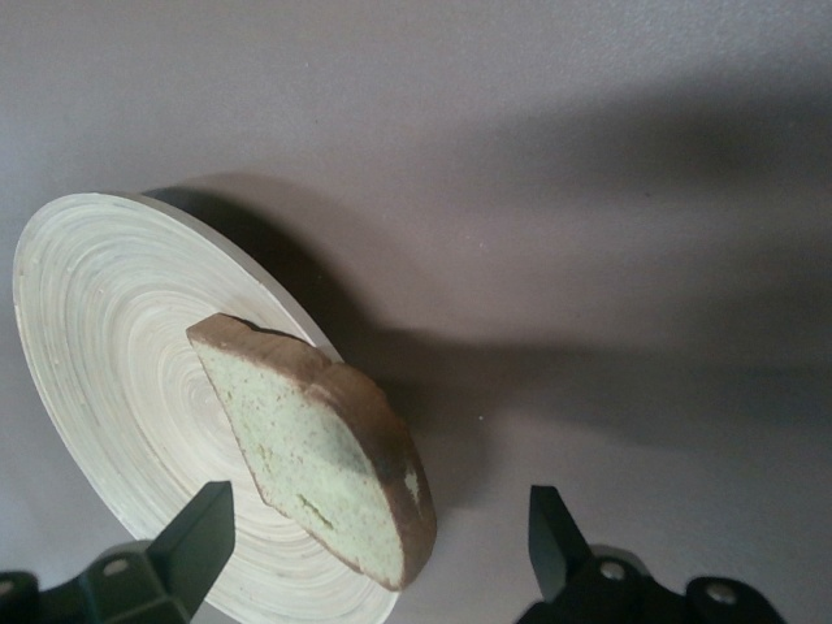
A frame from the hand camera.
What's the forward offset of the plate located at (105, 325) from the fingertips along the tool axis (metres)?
0.164 m
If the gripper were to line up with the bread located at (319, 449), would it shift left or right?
Left
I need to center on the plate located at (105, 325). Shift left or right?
Left
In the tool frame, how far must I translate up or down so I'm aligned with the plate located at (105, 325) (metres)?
0.034 m up
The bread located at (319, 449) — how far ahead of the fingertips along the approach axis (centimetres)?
4.0 cm
